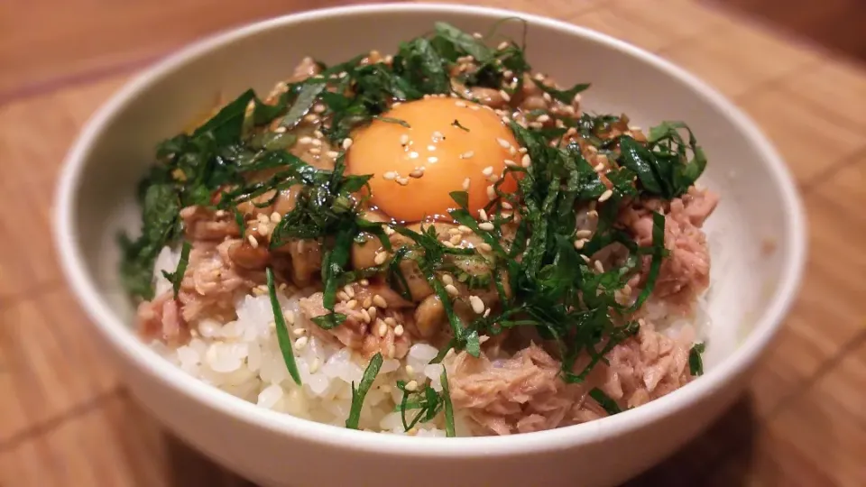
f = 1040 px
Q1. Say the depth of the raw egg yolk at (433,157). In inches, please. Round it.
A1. 9

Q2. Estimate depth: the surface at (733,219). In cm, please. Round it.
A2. 25

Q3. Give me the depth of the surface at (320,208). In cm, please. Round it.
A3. 21

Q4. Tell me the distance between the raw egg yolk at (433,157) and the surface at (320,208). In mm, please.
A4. 27

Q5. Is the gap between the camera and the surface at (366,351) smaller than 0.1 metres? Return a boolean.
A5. False

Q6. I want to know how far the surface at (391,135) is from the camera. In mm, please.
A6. 226

